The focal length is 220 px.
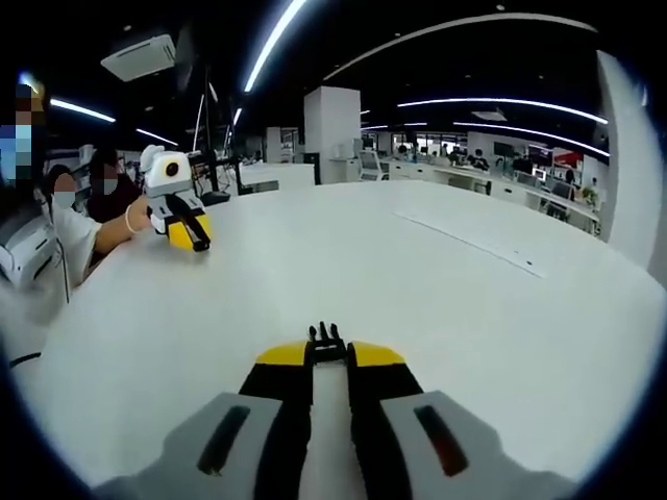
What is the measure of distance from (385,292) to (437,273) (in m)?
0.066

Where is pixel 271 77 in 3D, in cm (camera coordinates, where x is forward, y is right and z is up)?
(352.8, -132.6, 371.7)

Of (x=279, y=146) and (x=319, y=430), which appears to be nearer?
(x=319, y=430)

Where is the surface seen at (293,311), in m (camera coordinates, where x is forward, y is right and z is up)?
(0.161, -0.030, -0.048)

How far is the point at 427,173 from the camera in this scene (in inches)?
96.58

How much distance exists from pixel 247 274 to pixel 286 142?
5.831 meters

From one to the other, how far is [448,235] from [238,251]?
0.981 ft

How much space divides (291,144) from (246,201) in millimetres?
5395

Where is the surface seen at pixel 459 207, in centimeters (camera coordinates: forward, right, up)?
(47.5, 31.4, 10.4)

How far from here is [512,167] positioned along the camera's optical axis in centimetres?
298.0

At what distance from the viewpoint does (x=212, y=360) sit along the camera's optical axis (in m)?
0.112

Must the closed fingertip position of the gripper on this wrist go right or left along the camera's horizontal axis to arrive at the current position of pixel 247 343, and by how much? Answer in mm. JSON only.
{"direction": "left", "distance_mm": 68}

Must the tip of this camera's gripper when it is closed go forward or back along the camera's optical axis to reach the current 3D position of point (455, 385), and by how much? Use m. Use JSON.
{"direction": "back", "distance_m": 0.037}

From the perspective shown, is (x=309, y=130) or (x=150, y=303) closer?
(x=150, y=303)

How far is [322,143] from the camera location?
14.255 ft

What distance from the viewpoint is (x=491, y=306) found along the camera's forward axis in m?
0.147

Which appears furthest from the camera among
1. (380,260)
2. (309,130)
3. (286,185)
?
(309,130)

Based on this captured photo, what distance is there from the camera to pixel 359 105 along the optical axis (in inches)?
170.26

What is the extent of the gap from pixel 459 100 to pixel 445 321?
5.355 m

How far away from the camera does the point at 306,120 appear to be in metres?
4.651

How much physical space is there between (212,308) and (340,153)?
4715mm

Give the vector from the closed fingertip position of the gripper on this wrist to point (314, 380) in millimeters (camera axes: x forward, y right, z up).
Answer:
(-23, -21, -16)

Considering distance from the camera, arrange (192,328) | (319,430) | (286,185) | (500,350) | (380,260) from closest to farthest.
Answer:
(319,430)
(500,350)
(192,328)
(380,260)
(286,185)

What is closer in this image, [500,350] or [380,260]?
[500,350]

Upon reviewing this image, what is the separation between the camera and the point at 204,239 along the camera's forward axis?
0.847 ft

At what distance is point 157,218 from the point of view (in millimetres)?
239

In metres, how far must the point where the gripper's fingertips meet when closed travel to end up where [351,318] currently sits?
0.026
